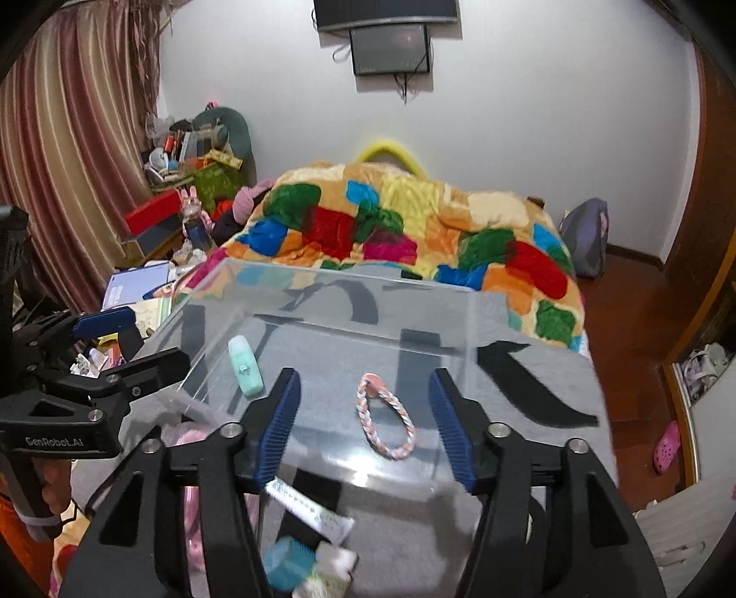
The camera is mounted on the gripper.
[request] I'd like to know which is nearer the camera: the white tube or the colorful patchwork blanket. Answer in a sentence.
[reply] It's the white tube.
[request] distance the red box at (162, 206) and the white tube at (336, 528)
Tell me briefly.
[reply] Looks like 129.4 centimeters.
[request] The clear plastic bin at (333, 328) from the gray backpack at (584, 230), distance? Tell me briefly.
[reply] Just about 158.8 centimeters.
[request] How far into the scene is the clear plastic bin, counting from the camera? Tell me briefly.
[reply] About 29.8 centimeters.
